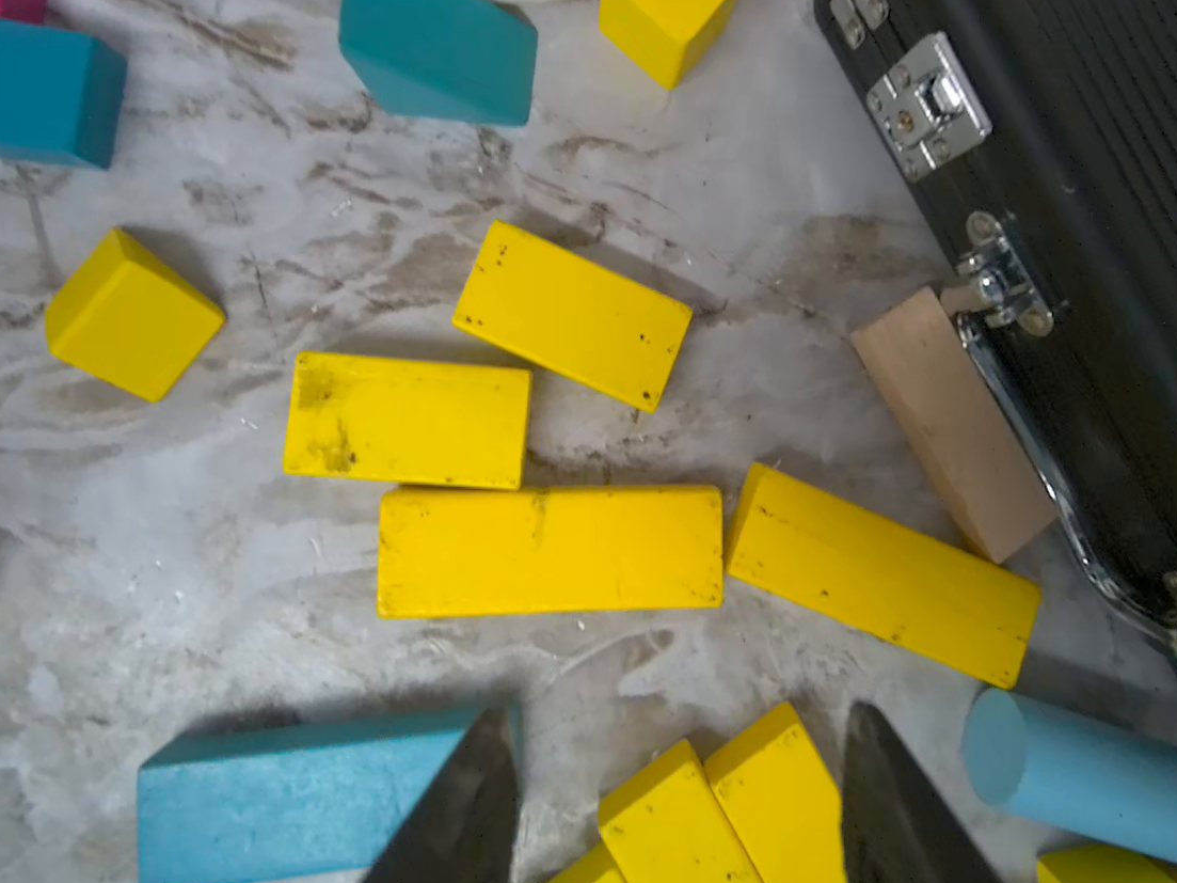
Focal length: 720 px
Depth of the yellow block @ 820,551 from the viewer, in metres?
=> 0.202 m.
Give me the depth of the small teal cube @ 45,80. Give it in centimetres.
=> 18.2 cm.
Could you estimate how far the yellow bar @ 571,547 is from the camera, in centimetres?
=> 19.2 cm.
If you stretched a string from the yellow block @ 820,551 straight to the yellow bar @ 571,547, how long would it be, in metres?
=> 0.069 m.
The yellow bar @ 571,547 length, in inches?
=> 3.5 in.
